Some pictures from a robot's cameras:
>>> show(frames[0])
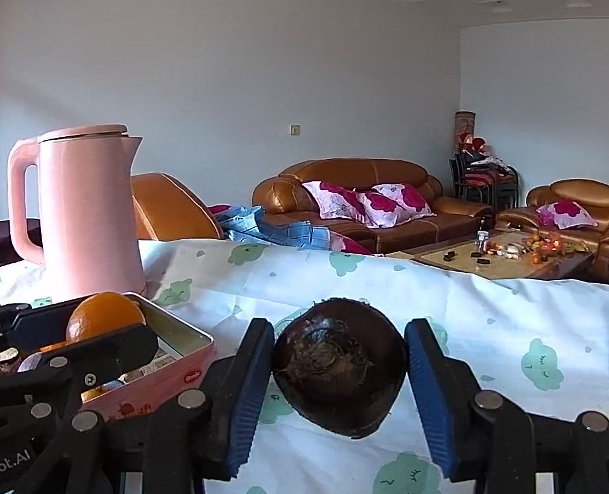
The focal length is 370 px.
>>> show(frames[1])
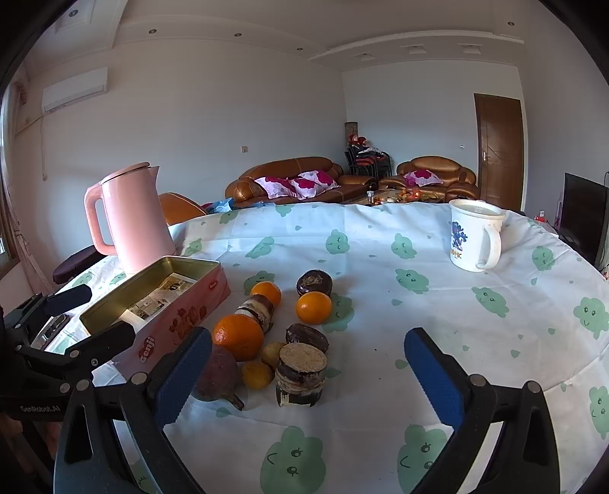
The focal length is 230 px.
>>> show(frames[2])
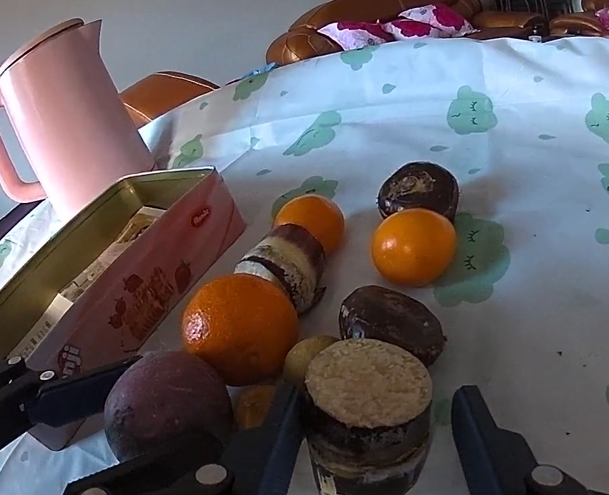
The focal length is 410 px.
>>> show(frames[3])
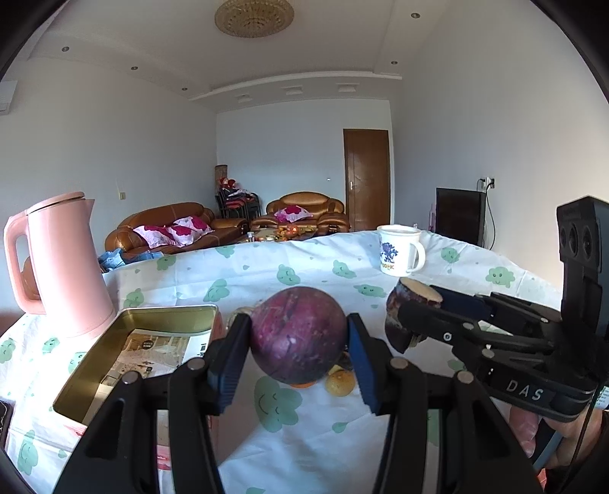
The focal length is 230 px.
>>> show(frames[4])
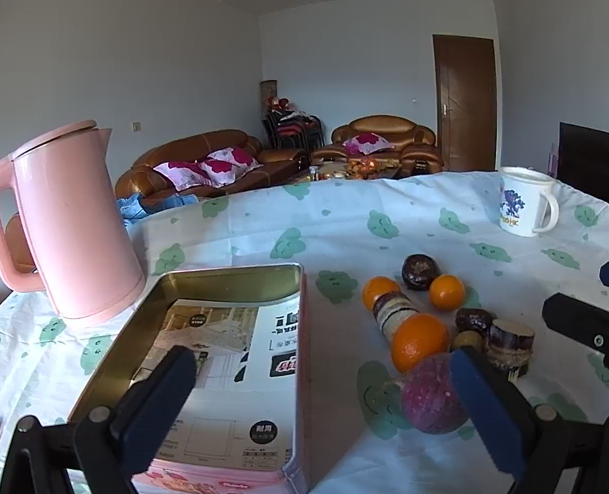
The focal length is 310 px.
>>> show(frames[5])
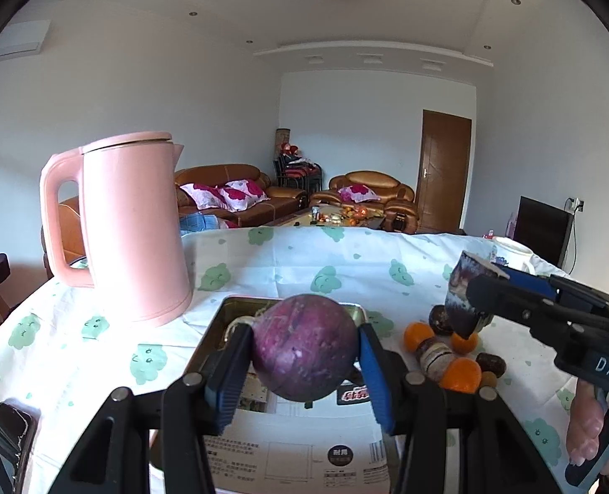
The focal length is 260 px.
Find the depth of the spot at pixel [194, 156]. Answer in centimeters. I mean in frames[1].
~228.8cm
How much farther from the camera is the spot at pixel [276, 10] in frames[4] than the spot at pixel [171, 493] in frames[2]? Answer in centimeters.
363.5cm
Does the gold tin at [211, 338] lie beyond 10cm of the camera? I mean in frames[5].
yes
